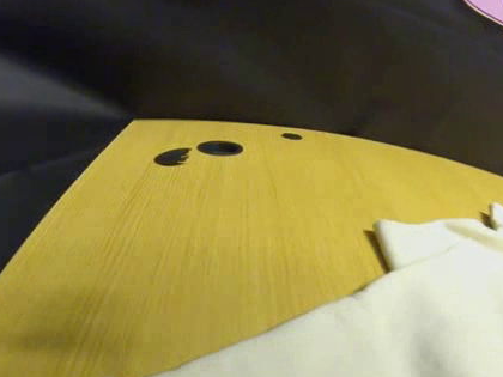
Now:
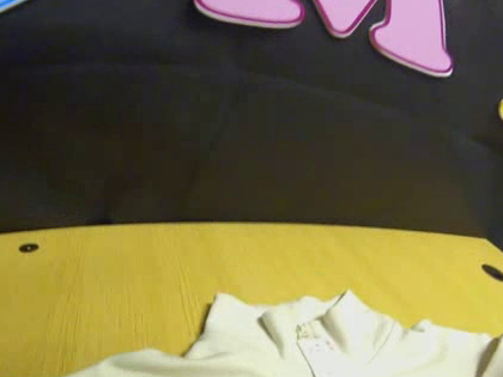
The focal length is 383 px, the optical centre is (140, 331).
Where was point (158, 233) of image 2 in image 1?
[418, 156]
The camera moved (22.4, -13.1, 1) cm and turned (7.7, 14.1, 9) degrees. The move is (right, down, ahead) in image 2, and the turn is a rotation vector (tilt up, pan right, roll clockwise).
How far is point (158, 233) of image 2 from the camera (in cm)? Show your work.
In image 1: (418, 156)
Lens distortion: too large to triangulate
Depth by eye ≈ 50.6 cm
